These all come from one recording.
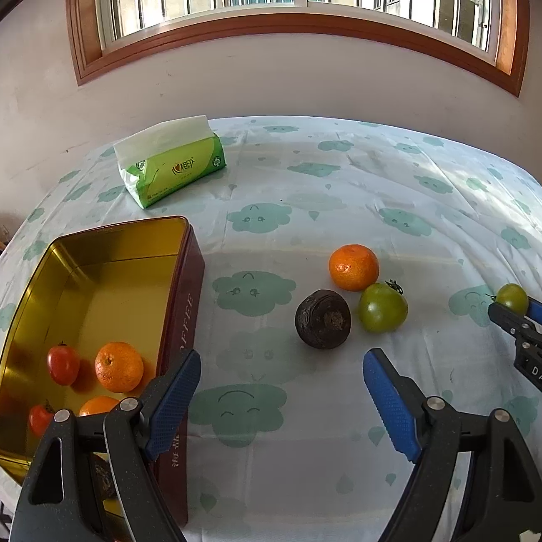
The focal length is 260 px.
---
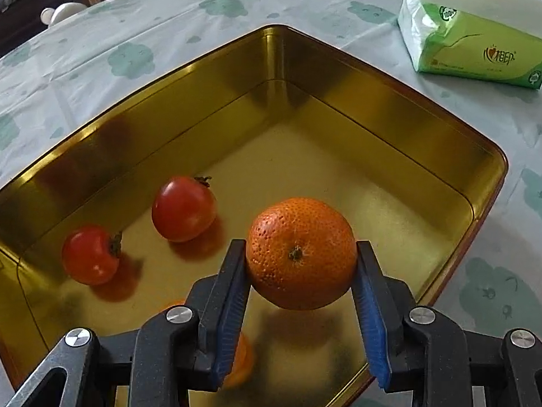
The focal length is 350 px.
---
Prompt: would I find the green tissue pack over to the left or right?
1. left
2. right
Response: 2

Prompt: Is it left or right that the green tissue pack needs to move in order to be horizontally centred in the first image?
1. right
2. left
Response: 1

